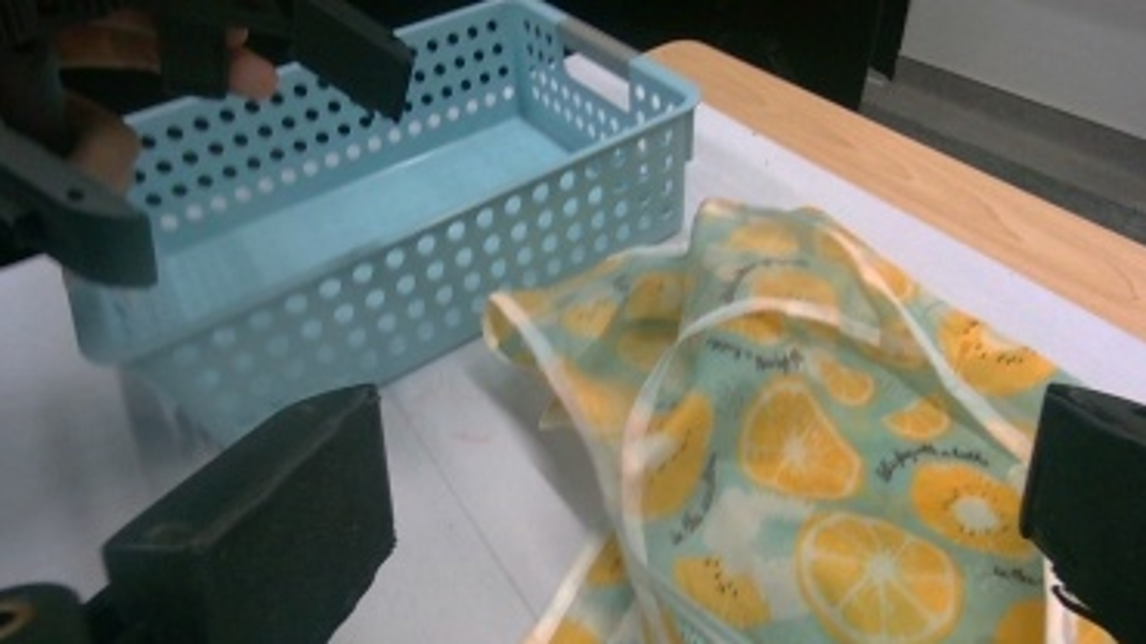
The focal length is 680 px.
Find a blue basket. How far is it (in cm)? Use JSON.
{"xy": [345, 221], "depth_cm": 43.2}
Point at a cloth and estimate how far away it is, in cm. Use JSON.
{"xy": [806, 599], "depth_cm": 20.3}
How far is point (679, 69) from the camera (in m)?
0.59
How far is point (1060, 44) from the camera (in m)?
1.44
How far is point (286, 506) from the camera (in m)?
0.07
